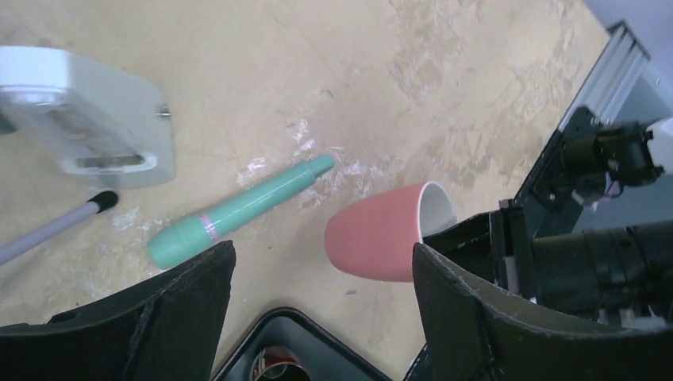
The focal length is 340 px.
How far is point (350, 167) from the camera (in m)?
0.468
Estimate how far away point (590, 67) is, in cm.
62.0
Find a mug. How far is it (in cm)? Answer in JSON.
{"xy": [376, 242], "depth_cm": 27.7}
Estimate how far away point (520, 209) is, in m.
0.247
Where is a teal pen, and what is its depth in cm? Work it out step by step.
Position in the image: (239, 209)
Edge pixels: (151, 257), (333, 159)
Size in pixels = sqrt((333 - 151)^2 + (257 - 159)^2) = 207 px
True size ≈ 23.4 cm
Distance = focal length * true size / size in pixels = 340 * 23.4 / 207 = 38.4 cm
